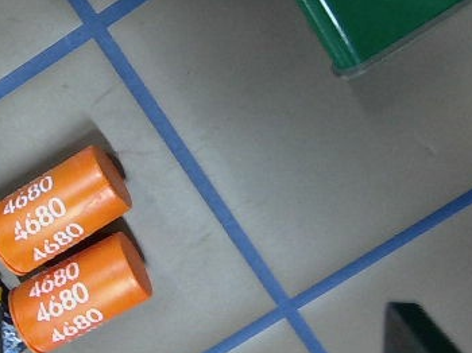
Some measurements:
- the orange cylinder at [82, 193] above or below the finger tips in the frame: above
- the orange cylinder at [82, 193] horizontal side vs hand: left
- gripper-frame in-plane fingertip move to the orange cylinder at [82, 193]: left 2.0 inches, then down 1.0 inches
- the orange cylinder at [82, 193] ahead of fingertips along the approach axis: 7.8 inches
